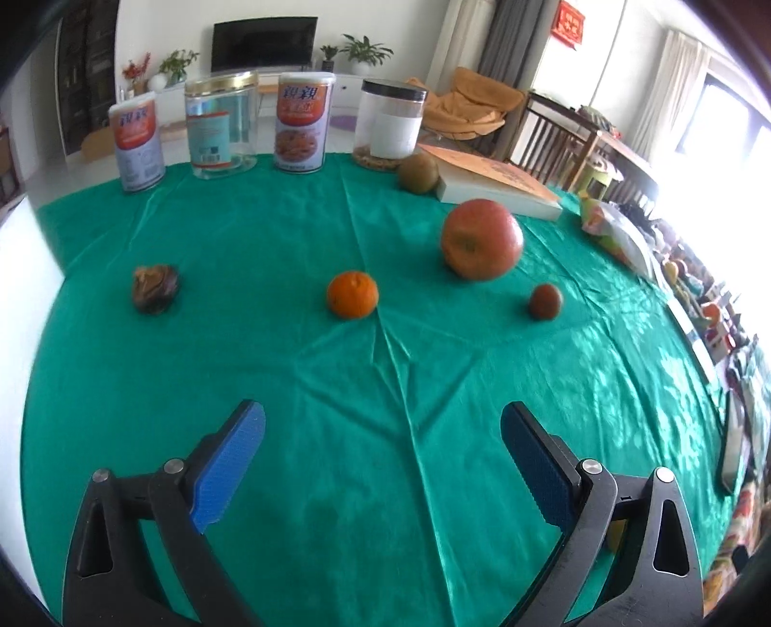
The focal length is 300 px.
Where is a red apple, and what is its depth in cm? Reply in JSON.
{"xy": [483, 240], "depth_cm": 20.5}
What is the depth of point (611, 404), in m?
0.189
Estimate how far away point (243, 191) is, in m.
0.270
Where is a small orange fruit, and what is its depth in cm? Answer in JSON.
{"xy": [352, 293], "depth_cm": 18.3}
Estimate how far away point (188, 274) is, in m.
0.190
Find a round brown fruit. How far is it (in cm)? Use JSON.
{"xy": [418, 170], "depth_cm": 30.2}
